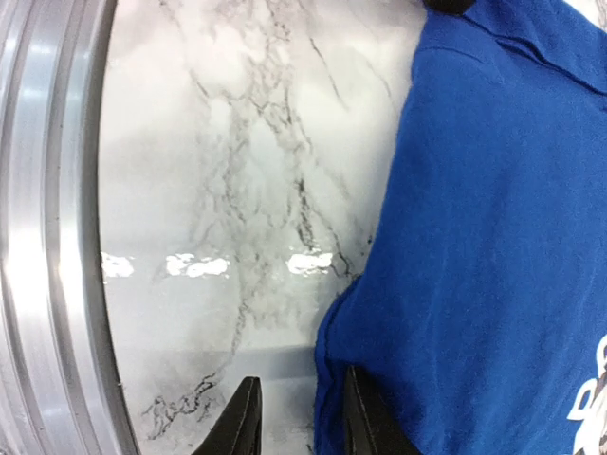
To point right at the blue cloth at (472, 315), I need to shift 65mm right and 11mm up.
The blue cloth at (472, 315) lies ahead of the gripper tips, along the gripper axis, by 20mm.
